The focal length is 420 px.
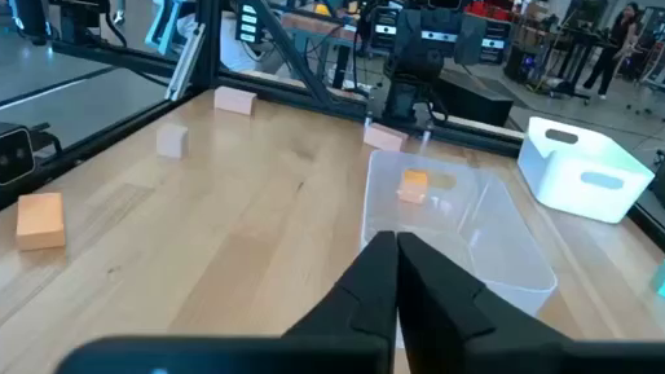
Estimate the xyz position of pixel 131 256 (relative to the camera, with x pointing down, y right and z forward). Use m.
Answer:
(0.057, -0.163, 0.346)

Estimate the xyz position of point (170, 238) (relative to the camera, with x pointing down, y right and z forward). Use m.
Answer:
(0.046, -0.142, 0.374)

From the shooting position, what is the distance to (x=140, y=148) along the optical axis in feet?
1.686

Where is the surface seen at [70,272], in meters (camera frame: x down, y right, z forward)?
(0.064, -0.195, 0.319)

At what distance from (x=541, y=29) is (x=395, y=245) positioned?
4742 mm

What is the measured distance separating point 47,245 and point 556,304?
0.451 metres

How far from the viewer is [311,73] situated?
0.743 meters

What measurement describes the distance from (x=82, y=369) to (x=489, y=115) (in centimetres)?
219.9

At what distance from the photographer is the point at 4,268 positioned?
0.310m

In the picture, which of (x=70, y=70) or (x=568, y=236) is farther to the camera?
(x=70, y=70)

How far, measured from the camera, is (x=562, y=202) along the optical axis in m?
0.582

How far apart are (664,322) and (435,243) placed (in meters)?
0.237

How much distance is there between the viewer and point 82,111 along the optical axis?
2517mm

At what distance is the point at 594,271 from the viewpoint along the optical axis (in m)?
0.460

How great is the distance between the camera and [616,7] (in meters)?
3.786

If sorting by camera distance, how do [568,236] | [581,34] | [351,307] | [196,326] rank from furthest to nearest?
[581,34] > [568,236] > [196,326] > [351,307]

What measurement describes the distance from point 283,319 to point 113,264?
0.141 metres

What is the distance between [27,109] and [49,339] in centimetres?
267.3

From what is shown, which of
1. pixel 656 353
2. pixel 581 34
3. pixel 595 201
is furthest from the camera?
pixel 581 34

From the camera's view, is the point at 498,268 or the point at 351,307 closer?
the point at 351,307

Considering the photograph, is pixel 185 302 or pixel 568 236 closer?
pixel 185 302

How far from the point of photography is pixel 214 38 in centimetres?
74.5

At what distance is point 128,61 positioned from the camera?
78.3 centimetres
